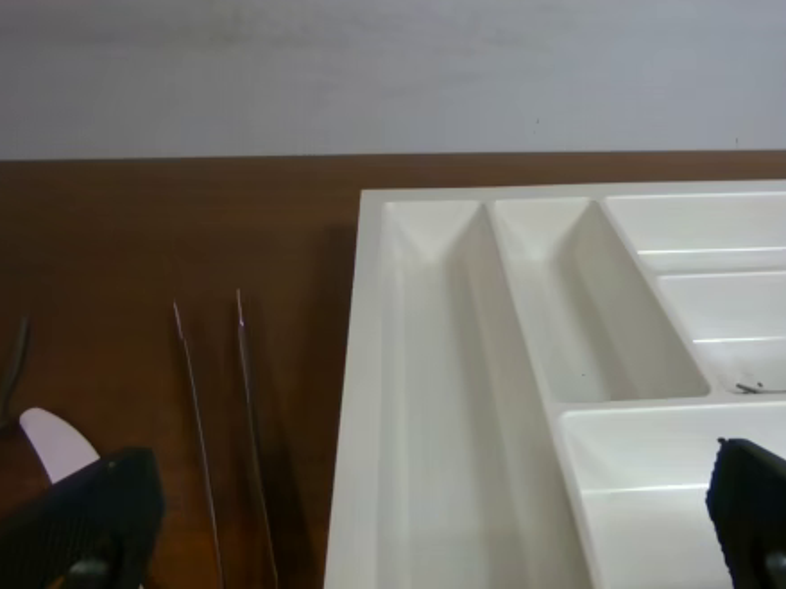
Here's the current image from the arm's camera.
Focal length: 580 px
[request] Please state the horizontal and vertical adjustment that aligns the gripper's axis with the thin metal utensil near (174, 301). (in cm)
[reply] Left: 18.3 cm / down: 12.4 cm
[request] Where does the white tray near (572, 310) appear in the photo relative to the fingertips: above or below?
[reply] Above
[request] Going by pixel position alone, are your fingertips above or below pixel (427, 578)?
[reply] Above
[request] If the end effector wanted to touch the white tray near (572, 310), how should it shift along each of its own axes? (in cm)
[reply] Right: 8.7 cm / down: 12.3 cm / forward: 26.4 cm
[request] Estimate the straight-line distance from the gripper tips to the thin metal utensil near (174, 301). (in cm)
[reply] 35.4 cm
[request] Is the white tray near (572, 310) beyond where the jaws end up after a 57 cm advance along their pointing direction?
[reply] Nope
